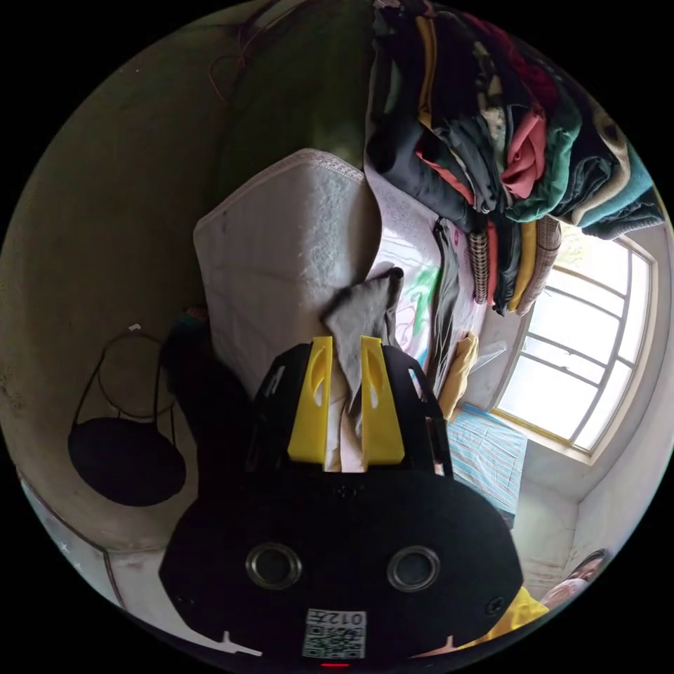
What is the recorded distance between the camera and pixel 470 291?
0.726m

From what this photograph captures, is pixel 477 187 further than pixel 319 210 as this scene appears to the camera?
Yes

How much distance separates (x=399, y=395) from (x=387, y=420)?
0.014m

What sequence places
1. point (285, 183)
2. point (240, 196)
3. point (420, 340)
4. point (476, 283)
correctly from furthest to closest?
point (476, 283) → point (420, 340) → point (240, 196) → point (285, 183)

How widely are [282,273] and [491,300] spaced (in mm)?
1005

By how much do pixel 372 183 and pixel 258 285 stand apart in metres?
0.186

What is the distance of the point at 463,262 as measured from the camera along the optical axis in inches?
21.08

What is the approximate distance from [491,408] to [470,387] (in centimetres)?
43.3

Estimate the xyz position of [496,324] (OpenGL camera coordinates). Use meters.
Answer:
(1.680, 0.198, -1.709)

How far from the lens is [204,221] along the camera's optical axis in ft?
1.172

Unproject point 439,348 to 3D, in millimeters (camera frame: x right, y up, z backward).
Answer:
(283, -17, -513)

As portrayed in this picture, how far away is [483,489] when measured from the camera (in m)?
1.162

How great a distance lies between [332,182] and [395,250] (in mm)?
103

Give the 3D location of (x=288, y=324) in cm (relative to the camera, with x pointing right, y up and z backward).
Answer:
(-5.3, 1.9, -20.1)

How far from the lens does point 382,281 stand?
0.208 metres

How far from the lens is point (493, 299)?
74.4 centimetres

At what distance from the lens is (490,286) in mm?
687

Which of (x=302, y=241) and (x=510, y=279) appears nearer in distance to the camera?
(x=302, y=241)

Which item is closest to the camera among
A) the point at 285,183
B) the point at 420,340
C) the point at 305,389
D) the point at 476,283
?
the point at 305,389

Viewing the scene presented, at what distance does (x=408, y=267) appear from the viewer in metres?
0.248

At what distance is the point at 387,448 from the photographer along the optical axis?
0.211 feet

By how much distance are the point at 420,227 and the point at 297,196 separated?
20.2 cm

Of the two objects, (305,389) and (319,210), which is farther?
(319,210)
